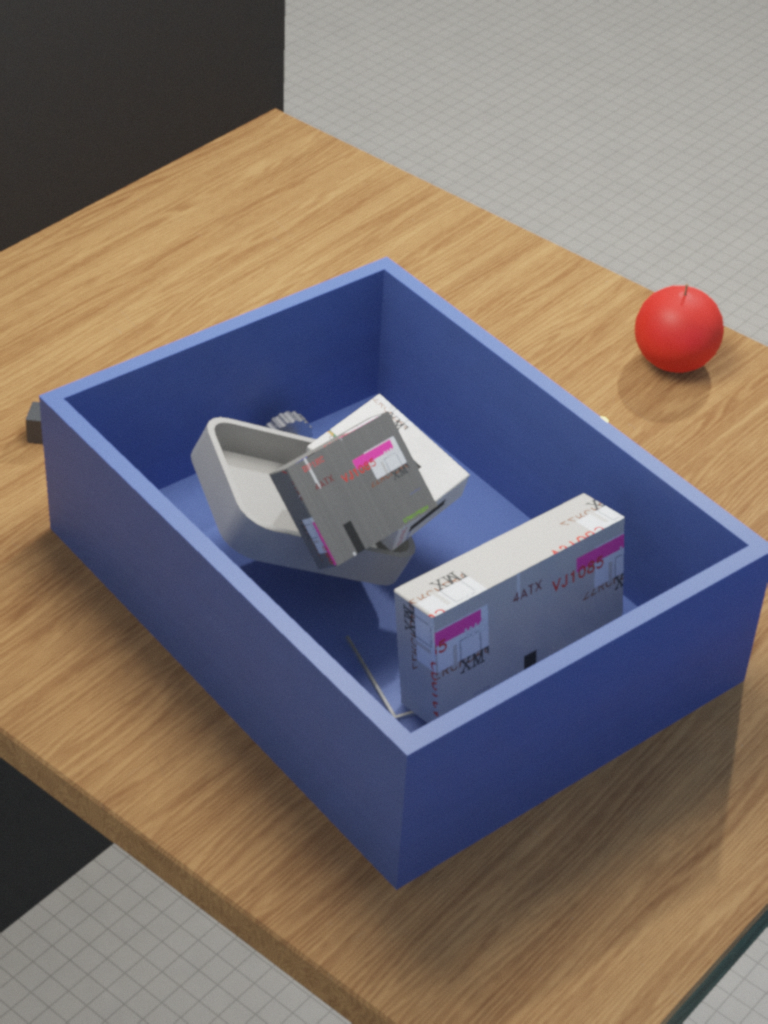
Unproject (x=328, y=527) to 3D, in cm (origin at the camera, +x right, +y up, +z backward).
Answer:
(-3.5, -1.0, -125.2)

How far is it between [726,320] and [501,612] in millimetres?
1971

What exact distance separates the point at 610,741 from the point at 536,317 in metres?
0.493

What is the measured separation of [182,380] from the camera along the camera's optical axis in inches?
54.96

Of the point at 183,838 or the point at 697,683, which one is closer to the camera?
the point at 183,838

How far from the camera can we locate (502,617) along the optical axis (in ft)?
4.130

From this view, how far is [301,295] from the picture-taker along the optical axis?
1436 millimetres

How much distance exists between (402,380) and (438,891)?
46.2 cm

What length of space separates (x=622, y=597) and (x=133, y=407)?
0.365 m

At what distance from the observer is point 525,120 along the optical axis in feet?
11.757

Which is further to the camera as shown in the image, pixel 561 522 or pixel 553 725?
pixel 561 522

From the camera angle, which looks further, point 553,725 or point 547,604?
point 547,604

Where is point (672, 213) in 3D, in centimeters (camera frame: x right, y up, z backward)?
(49.3, 51.1, -336.8)

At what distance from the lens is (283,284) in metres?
1.656

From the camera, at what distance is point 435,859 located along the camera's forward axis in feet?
3.908

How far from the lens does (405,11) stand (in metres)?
3.885

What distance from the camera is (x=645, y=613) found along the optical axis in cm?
119.9

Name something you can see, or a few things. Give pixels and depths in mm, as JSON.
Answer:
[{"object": "hex key", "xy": [375, 683], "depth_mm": 1302}]
